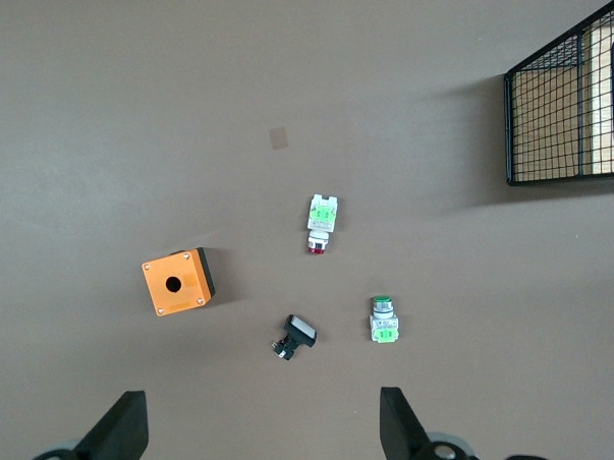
fingertip aim correction toward the red button located at (x=322, y=221):
Right: 0.053 meters; up: 0.066 meters
the red button located at (x=322, y=221) distance along gripper axis:
0.395 meters
